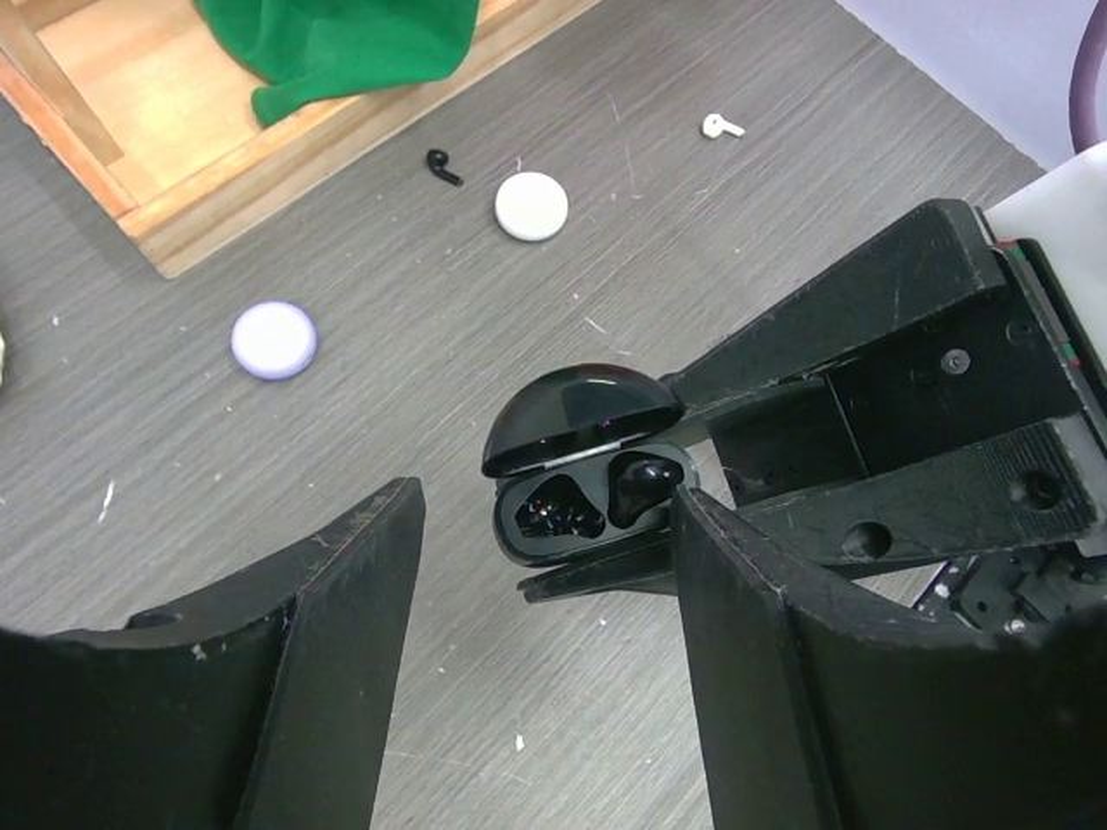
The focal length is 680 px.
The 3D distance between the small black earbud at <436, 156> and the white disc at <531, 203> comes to 3 in.
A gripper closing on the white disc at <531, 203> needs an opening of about 2 in.
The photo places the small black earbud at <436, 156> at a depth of 19 in.
